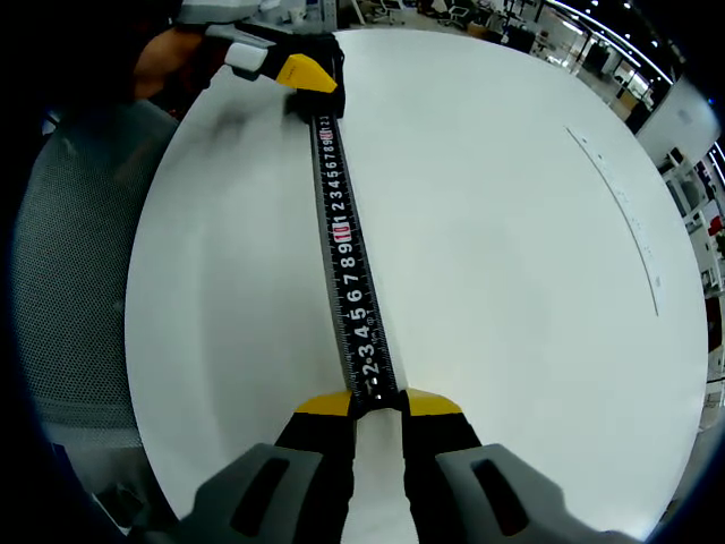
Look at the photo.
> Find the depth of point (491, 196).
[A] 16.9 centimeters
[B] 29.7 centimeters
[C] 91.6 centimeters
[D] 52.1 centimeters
[A] 16.9 centimeters
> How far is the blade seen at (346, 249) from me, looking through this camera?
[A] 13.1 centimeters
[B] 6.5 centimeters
[A] 13.1 centimeters
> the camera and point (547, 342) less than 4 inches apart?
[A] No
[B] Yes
[A] No
